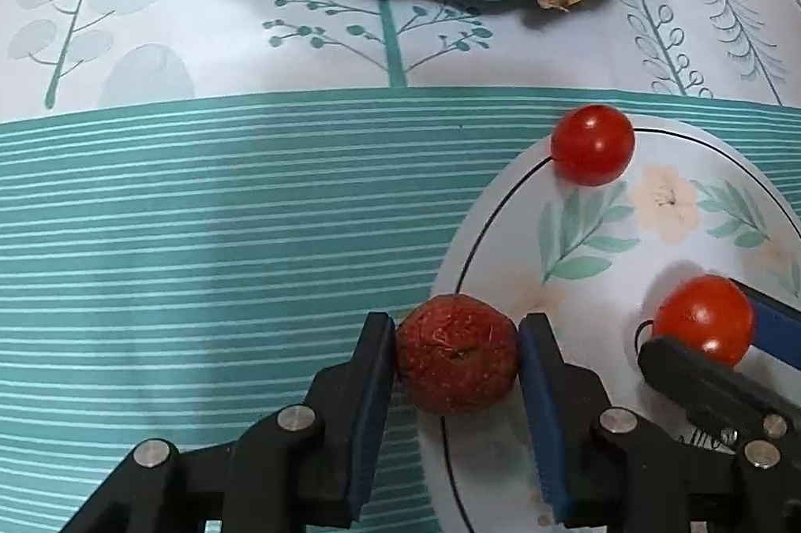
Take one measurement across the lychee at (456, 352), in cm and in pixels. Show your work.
Physical span ≈ 2.9 cm
Edges: (454, 294), (459, 413)
Span in pixels = √((459 - 454)² + (413 - 294)²) = 119 px
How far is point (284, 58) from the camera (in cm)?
15.3
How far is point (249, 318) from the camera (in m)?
0.123
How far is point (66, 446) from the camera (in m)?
0.094
